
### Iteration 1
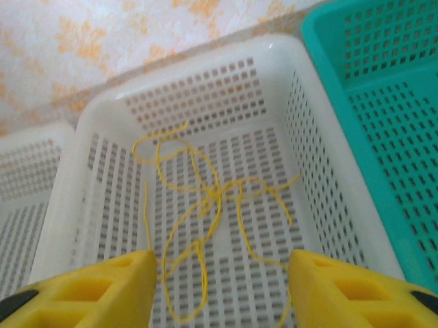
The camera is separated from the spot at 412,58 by 32.0 cm.
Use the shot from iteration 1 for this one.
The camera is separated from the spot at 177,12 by 28.0 cm.

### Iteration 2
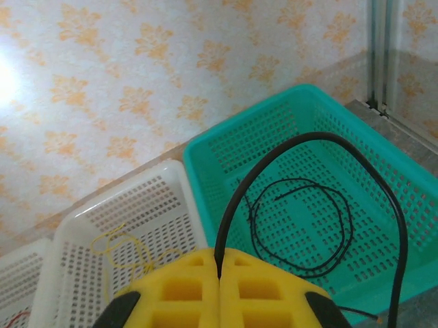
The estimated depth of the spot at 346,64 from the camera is 50.2 cm.
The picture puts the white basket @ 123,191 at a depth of 48.8 cm.
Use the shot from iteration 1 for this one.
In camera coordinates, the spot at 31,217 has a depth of 40.3 cm.
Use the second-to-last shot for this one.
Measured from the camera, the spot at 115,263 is 7.8 cm away.
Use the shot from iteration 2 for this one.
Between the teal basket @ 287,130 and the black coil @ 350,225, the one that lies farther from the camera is the teal basket.
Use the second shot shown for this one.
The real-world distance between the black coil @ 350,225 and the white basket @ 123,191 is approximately 38.3 cm.
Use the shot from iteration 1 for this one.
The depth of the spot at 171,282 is 28.9 cm.
